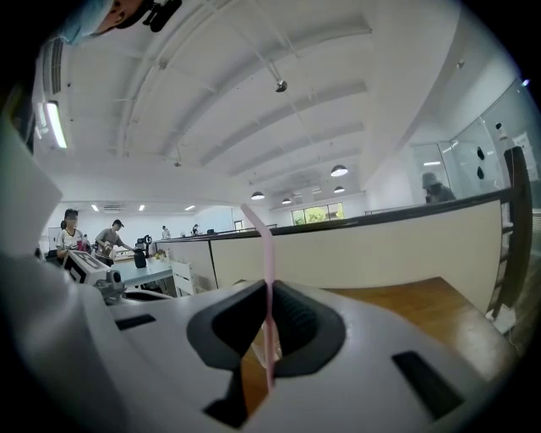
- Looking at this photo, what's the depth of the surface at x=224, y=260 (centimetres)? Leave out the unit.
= 81.3
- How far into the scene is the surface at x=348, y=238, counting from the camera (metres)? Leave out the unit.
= 0.468
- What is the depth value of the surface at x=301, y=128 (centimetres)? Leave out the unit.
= 318.8
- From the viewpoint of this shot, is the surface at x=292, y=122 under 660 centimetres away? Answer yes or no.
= Yes.
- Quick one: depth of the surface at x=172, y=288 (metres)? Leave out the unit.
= 1.537
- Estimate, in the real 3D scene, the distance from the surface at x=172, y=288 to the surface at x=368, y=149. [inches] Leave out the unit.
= 247.2
